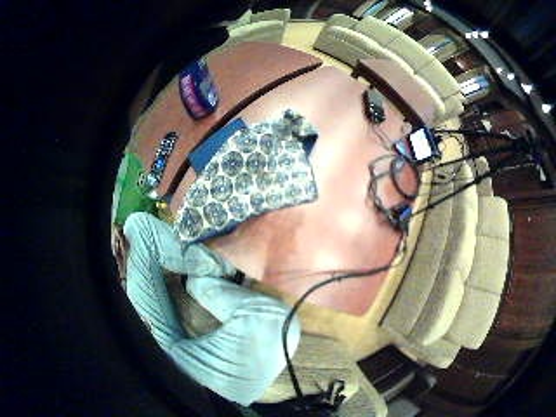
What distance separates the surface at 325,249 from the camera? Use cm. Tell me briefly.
Roughly 32 cm.

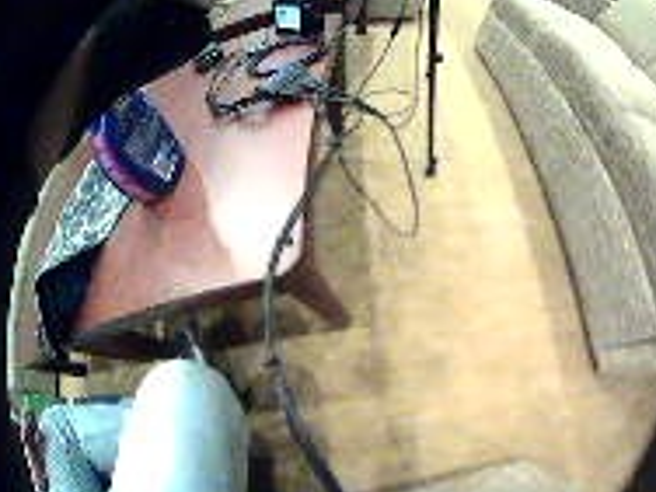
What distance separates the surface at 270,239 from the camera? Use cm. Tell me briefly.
Roughly 35 cm.

